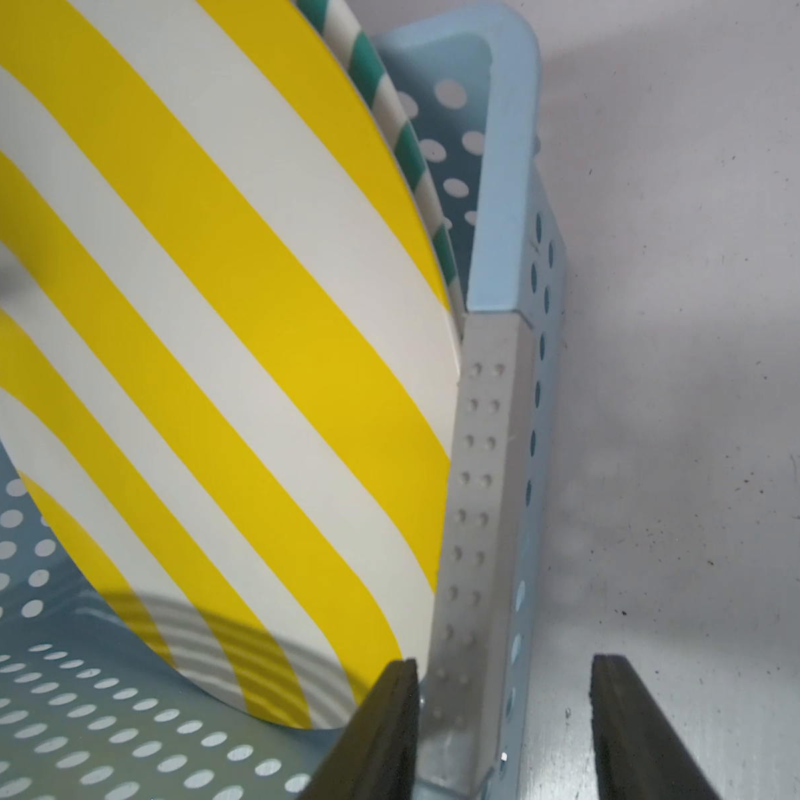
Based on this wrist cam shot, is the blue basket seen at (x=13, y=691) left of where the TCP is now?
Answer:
Yep.
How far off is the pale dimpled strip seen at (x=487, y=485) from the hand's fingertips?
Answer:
4 centimetres.
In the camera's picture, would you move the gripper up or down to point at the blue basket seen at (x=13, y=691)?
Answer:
Down.
